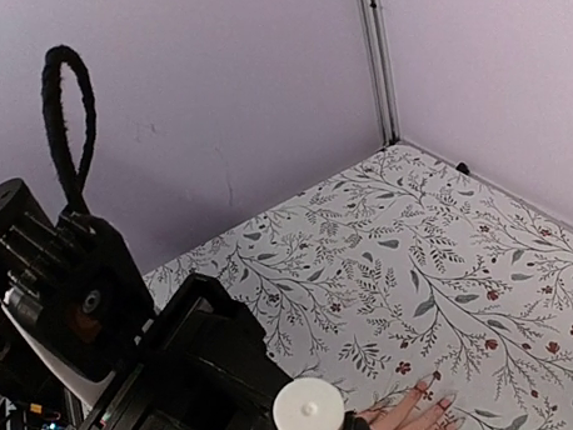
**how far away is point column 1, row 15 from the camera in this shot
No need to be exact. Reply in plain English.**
0.47 m from the camera.

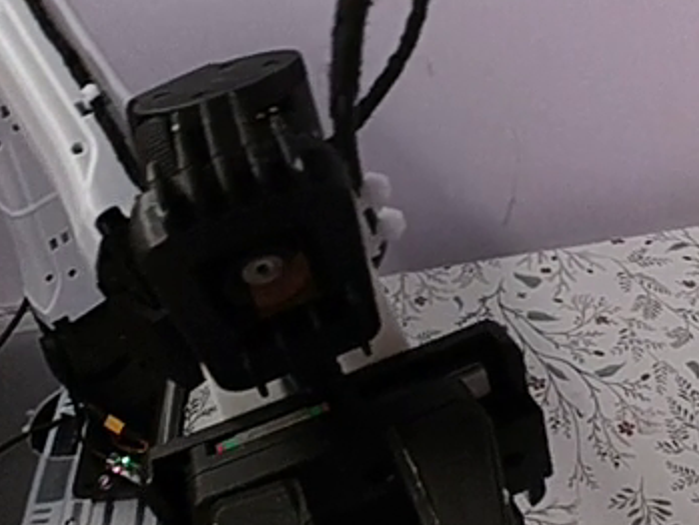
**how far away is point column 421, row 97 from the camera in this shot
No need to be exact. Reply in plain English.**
0.69 m from the camera.

